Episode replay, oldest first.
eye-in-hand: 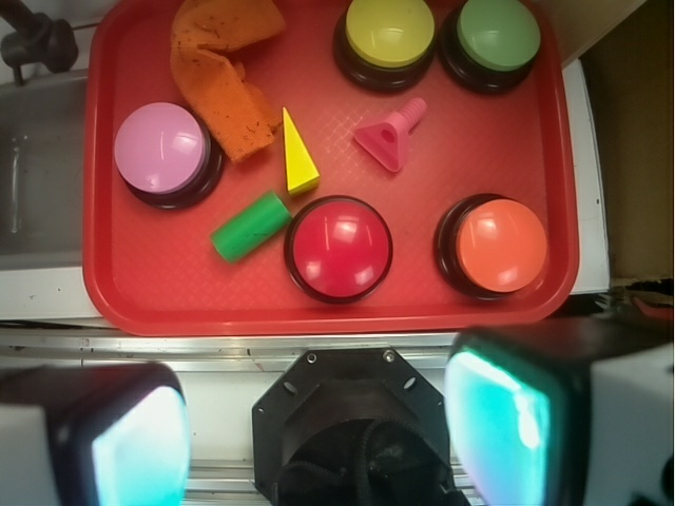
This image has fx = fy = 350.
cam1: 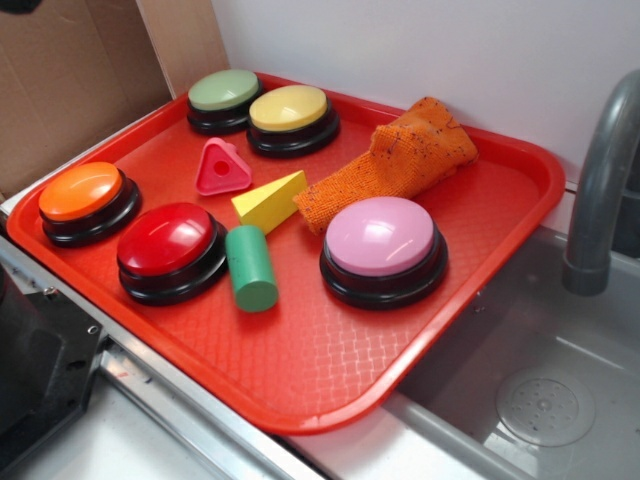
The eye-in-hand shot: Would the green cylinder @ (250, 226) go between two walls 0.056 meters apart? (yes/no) yes
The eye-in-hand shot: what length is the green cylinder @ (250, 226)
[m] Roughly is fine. 0.06 meters
